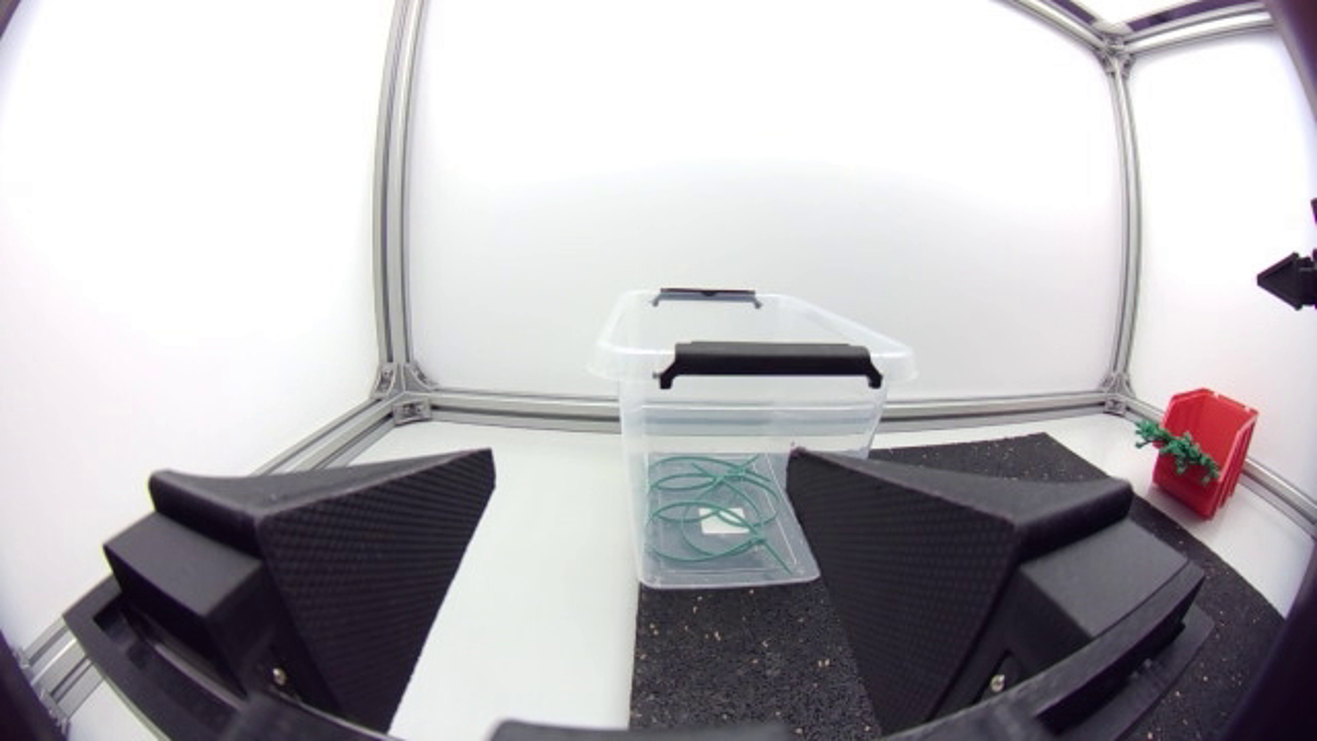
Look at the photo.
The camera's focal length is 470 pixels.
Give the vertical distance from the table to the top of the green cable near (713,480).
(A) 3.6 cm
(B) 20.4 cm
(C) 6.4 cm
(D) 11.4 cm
D
